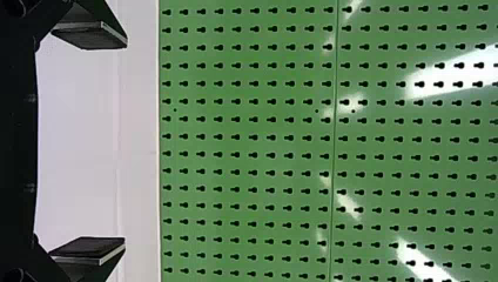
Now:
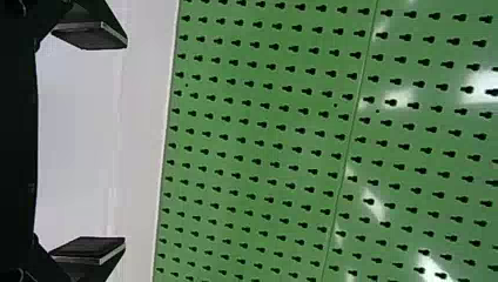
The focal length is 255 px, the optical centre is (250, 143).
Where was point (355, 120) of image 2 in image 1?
[335, 121]
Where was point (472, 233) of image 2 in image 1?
[447, 203]
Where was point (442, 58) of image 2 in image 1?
[396, 60]
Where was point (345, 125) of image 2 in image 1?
[328, 127]
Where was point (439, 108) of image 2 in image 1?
[402, 102]
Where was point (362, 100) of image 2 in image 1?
[339, 103]
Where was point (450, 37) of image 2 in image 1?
[399, 43]
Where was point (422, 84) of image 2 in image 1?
[385, 83]
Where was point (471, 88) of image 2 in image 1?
[423, 83]
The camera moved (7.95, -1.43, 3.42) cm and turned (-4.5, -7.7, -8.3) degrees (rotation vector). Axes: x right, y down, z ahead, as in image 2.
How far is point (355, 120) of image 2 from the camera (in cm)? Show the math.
Match in image 1: (335, 121)
Lens distortion: small
Without the rotation = (335, 121) rotated by (4.5, 7.7, 8.3) degrees = (380, 115)
Parallax in x = 380 - 355 = 25 px
Pixels from centre = 380 - 250 = 130 px
Depth = (focal length × move right - pixels from centre × move ahead) / parallax = (255 × 7.95 - 130 × 3.42) / 25 = (2027.25 - 444.6) / 25 = 1582.65 / 25 = 63.3 cm
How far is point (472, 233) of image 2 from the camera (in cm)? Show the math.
Match in image 1: (447, 203)
Lens distortion: small
Without the rotation = (447, 203) rotated by (4.5, 7.7, 8.3) degrees = (492, 221)
Parallax in x = 492 - 472 = 20 px
Pixels from centre = 492 - 250 = 242 px
Depth = (focal length × move right - pixels from centre × move ahead) / parallax = (255 × 7.95 - 242 × 3.42) / 20 = (2027.25 - 827.64) / 20 = 1199.61 / 20 = 60.0 cm
